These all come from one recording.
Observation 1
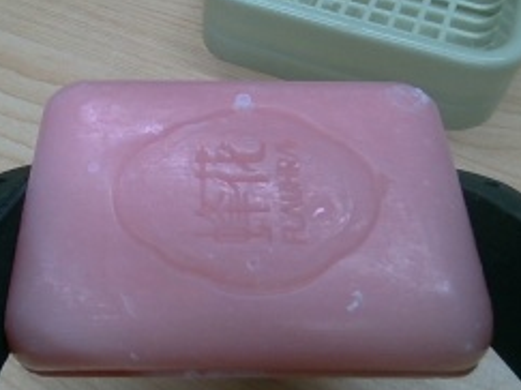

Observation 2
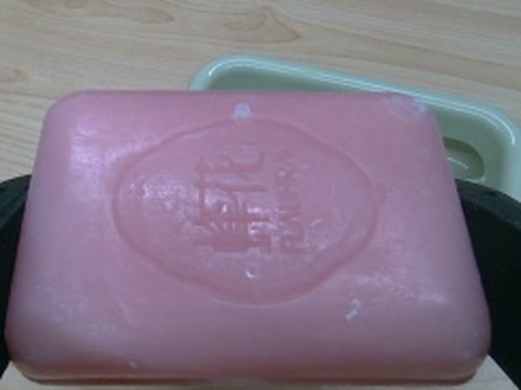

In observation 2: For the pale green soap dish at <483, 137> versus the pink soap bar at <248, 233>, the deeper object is the pale green soap dish.
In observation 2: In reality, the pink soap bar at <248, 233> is 47 mm wide.
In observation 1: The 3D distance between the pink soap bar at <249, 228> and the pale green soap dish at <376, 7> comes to 161 mm.
